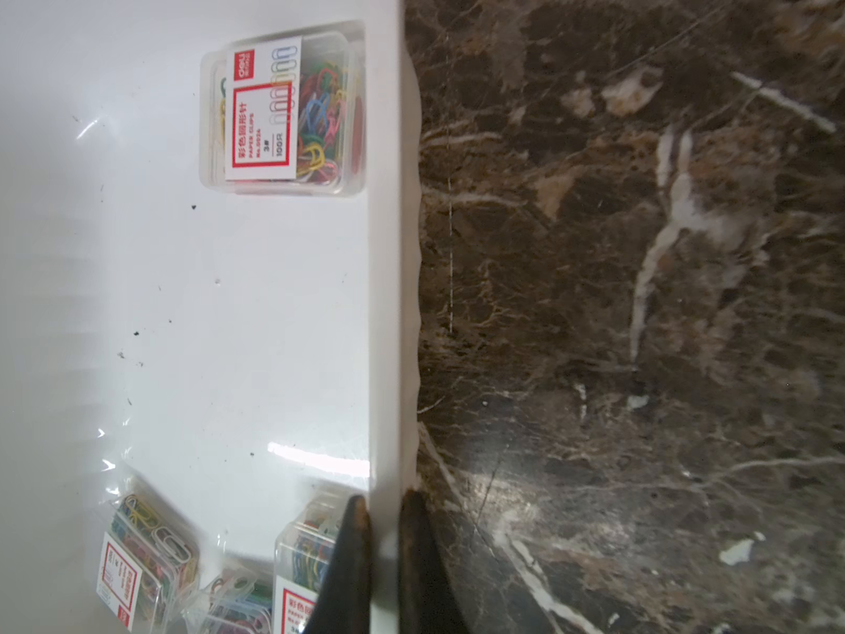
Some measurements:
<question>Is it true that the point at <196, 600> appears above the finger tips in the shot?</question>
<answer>No</answer>
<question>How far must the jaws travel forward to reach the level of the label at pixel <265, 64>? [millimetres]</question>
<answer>About 97 mm</answer>
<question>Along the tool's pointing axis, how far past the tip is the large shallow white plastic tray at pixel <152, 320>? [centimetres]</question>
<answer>About 10.2 cm</answer>
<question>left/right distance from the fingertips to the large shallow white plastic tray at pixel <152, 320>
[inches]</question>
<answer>4.9 in to the left</answer>
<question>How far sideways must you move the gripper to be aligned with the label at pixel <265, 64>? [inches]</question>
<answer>1.9 in to the left</answer>
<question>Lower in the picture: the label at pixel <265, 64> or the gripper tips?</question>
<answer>The gripper tips</answer>
